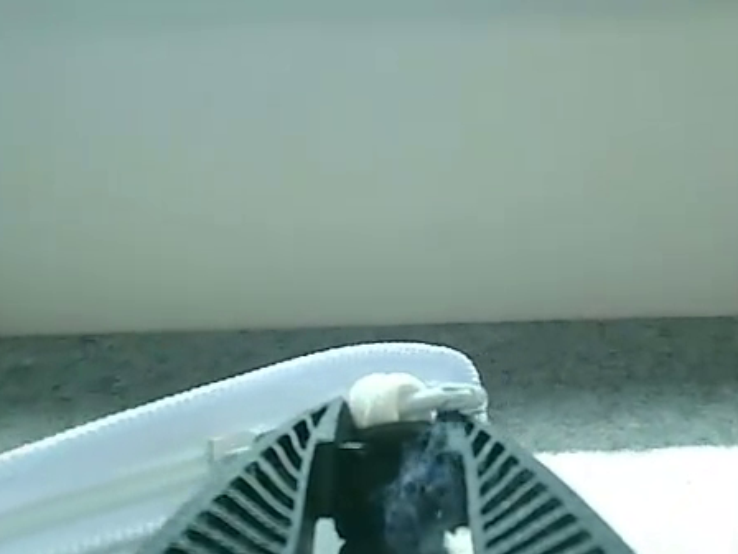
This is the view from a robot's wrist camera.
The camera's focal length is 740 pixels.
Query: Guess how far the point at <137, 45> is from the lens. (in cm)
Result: 45.5 cm
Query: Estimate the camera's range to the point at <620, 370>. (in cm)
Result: 46.7 cm
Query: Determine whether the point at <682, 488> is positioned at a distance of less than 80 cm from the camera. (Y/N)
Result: Y
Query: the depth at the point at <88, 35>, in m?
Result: 0.455 m
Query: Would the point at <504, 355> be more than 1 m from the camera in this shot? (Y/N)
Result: N
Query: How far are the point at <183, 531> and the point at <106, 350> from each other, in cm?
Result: 48.3 cm
